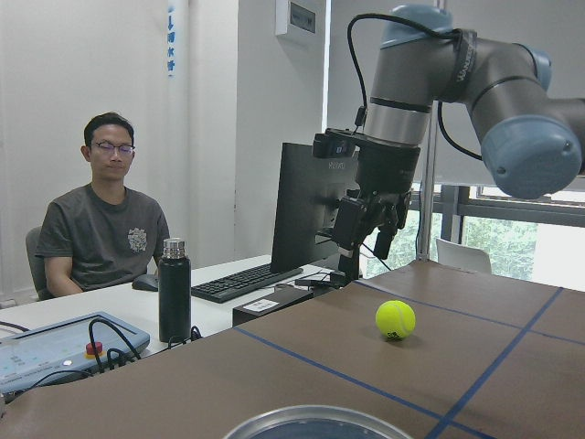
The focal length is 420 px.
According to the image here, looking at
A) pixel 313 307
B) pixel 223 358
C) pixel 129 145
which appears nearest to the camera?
pixel 223 358

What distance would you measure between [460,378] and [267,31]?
2.363 m

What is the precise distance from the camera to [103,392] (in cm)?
54.9

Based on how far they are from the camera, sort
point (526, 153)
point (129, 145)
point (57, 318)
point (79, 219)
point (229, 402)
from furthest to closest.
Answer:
point (129, 145), point (79, 219), point (57, 318), point (229, 402), point (526, 153)

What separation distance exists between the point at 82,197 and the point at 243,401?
1296 millimetres

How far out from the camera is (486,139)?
0.442 meters

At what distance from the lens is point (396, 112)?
0.478 metres

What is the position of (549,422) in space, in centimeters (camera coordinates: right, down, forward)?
(31.6, 24.8, 51.8)

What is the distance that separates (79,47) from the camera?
7.483 ft

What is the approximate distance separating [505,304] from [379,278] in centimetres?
30.3

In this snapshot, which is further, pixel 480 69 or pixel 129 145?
pixel 129 145

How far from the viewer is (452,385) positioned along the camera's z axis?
1.973 feet

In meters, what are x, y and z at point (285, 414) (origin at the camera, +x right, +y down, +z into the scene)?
(-0.008, 0.235, 0.514)

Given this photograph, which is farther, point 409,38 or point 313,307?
point 313,307

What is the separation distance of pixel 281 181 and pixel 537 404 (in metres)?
0.660

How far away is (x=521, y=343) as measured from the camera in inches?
29.63

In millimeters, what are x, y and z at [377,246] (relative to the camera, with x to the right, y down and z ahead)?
(121, 36, 606)

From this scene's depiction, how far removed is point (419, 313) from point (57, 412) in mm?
665

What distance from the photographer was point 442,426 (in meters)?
0.504

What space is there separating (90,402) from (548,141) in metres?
0.589

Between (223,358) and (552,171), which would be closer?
(552,171)

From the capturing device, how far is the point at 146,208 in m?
1.738

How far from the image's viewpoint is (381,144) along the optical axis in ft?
1.608
